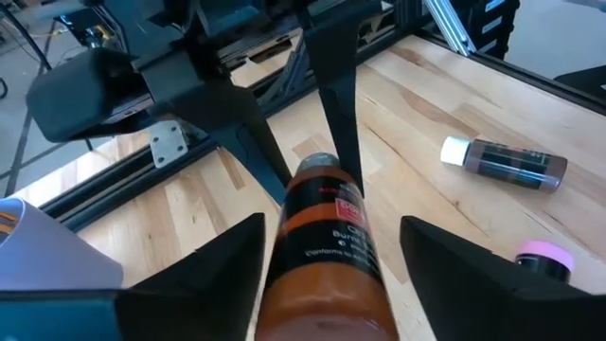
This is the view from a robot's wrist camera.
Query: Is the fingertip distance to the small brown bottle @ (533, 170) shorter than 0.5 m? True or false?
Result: true
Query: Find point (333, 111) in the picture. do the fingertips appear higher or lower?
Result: lower
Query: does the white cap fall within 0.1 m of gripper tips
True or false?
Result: false
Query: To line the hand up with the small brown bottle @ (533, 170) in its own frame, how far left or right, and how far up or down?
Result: right by 0.189 m and down by 0.033 m
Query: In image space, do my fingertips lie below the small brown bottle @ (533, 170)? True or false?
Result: true
